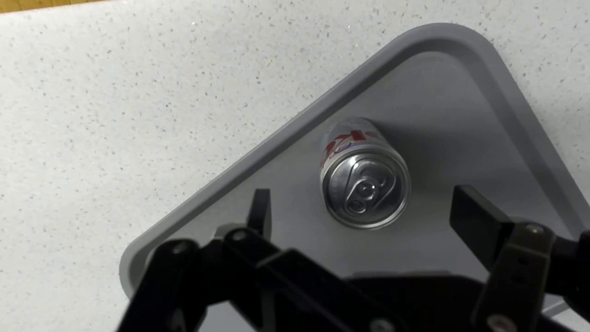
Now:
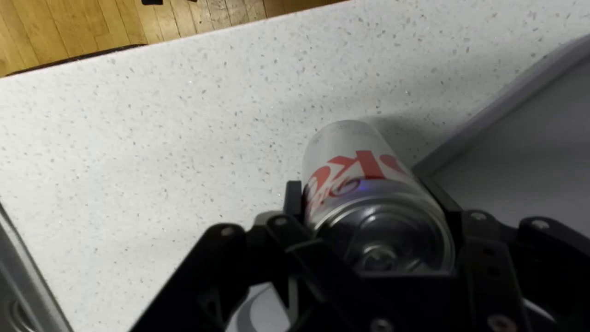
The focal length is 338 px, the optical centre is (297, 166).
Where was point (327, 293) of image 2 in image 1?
on the gripper
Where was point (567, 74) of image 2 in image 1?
[410, 53]
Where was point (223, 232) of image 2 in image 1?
on the gripper
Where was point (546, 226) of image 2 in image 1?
on the gripper
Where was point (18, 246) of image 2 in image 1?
out of view
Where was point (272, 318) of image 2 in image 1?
hidden
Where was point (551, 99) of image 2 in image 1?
[399, 74]
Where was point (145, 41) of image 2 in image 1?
hidden
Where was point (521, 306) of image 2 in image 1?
on the gripper
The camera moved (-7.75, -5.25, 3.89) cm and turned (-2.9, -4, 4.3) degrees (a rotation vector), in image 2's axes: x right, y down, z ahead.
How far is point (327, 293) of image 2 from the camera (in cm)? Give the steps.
Match in image 1: it moves with the camera, so can't triangulate
Depth ~ 8.2 cm
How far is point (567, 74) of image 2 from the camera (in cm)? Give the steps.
Match in image 1: (410, 53)
Lens distortion: small
Corrected for the turn = (410, 53) rotated by (2.9, 4, -4.3) degrees = (429, 21)
Shift in x = 429 - 567 = -138 px
Pixels from centre = 429 - 297 = 132 px
Depth = (focal length * move right - pixels from centre * move ahead) / shift = (338 * (-7.75) - 132 * 3.89) / (-138) = (-2619.5 - 513.48) / (-138) = -3132.98 / (-138) = 22.7 cm
